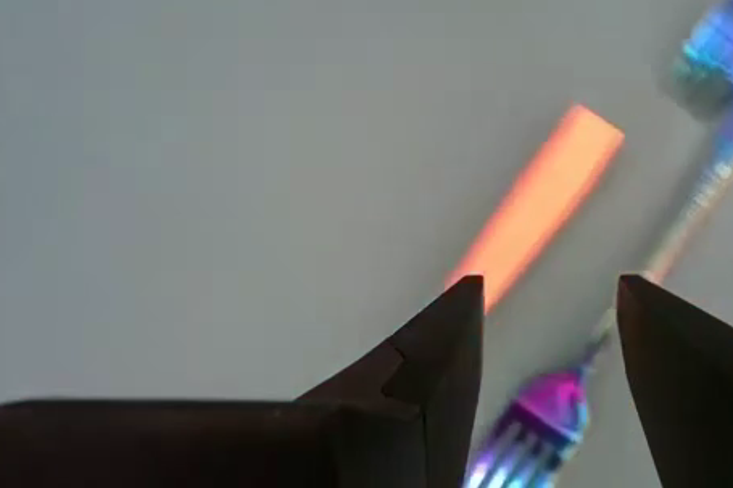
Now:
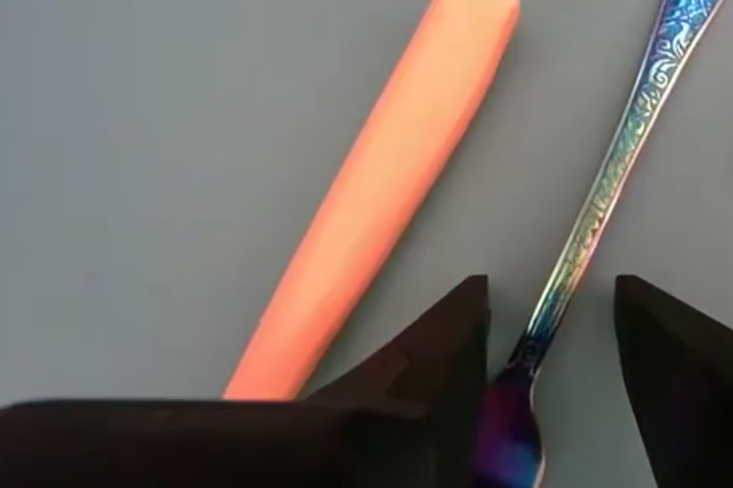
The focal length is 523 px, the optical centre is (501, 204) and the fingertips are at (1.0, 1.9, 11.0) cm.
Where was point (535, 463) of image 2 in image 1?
[575, 436]
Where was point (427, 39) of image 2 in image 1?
[552, 152]
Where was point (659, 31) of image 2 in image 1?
[707, 165]
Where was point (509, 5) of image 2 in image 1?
[616, 139]
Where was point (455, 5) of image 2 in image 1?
[576, 132]
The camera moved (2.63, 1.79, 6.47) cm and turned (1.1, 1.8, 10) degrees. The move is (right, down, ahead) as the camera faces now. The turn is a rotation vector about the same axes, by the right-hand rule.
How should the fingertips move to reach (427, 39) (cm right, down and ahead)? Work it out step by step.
Same point in image 1: (552, 152)
Lens distortion: small
Without the rotation = (552, 152) rotated by (-1.1, -1.8, -10) degrees = (527, 156)
Disparity in y = 156 - 39 = 117 px
Pixels from centre = 156 - 204 = -48 px
Depth = (focal length · move down - pixels from centre · move ahead) / disparity = (523 · 1.79 - (-48) · 6.47) / 117 = (936.17 - (-310.56)) / 117 = 1246.73 / 117 = 10.7 cm
Right of the camera = (x - centre x) · depth / focal length = (427 - 501) · 10.7 / 523 = -1.5 cm
Down from the camera = (y - centre y) · depth / focal length = (39 - 204) · 10.7 / 523 = -3.4 cm
From the fingertips = (right, down, depth) - fingertips = (-1.5, -3.4, 10.7) - (1.0, 1.9, 11.0) = (-2.5, -5.3, -0.3) cm
Between the fingers? no
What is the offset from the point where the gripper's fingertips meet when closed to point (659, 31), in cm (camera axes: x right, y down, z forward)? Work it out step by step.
Same point in image 1: (707, 165)
Lens distortion: small
Without the rotation = (707, 165) rotated by (-1.1, -1.8, -10) degrees = (679, 142)
Disparity in y = 142 - 31 = 111 px
Pixels from centre = 142 - 204 = -62 px
Depth = (focal length · move down - pixels from centre · move ahead) / disparity = (523 · 1.79 - (-62) · 6.47) / 111 = (936.17 - (-401.14)) / 111 = 1337.31 / 111 = 12.0 cm
Right of the camera = (x - centre x) · depth / focal length = (659 - 501) · 12.0 / 523 = 3.6 cm
Down from the camera = (y - centre y) · depth / focal length = (31 - 204) · 12.0 / 523 = -4.0 cm
From the fingertips = (right, down, depth) - fingertips = (3.6, -4.0, 12.0) - (1.0, 1.9, 11.0) = (2.6, -5.9, 1.0) cm
Between the fingers? no
